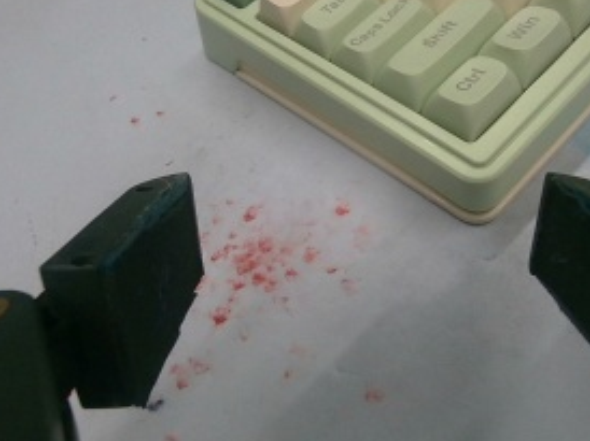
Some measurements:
Which way sideways should the Ctrl key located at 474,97 move so that it sits halfway across the photo horizontally?
Answer: left
Imagine sliding the keyboard located at 451,69 to where the Ctrl key located at 474,97 is: how far left/right, up/down and forward/back does it go, by the camera's axes? Use inches. Use signs: + is right and down and forward.
Answer: 0.1, 0.4, -0.5
Hey, can you tell me if the Ctrl key is narrower than 2 in? Yes or no?
Answer: Yes.
